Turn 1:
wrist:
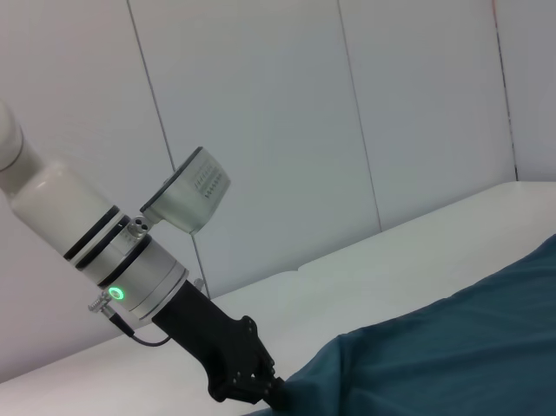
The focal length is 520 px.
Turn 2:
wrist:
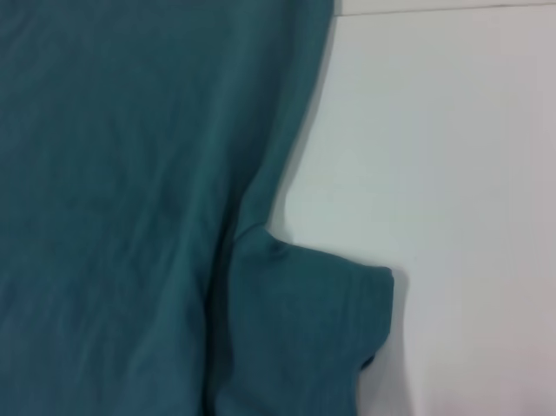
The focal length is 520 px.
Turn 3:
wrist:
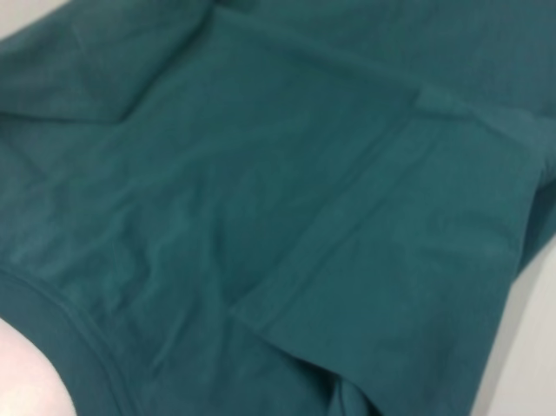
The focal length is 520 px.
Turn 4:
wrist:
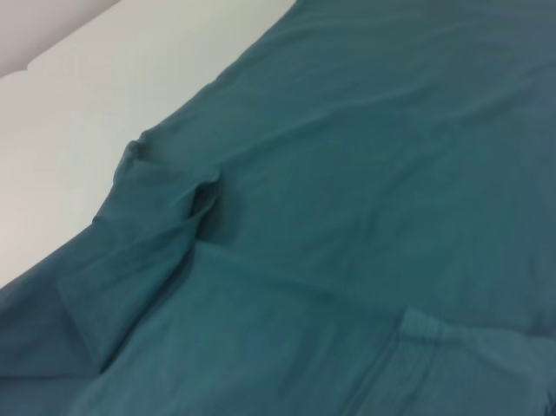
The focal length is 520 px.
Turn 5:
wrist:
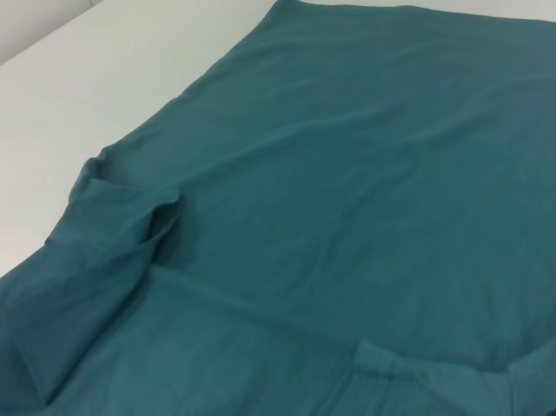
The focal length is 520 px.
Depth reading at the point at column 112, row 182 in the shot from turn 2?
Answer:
Depth: 12.1 inches.
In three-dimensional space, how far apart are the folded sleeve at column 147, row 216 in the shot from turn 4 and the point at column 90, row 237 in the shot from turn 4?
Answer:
1.9 inches or so.
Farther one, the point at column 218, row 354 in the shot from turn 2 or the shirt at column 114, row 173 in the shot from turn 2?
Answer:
It's the shirt at column 114, row 173 in the shot from turn 2.
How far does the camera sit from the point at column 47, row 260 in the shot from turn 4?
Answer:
Approximately 16.2 inches.
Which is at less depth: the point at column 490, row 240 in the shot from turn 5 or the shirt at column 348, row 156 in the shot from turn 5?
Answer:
Going with the point at column 490, row 240 in the shot from turn 5.
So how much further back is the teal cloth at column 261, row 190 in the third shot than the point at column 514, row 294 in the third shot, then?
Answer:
Estimated 1.8 inches.
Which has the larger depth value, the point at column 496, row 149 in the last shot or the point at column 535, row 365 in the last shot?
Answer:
The point at column 496, row 149 in the last shot.
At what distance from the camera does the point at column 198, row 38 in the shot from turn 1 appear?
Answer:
The point at column 198, row 38 in the shot from turn 1 sits about 34.0 inches away.
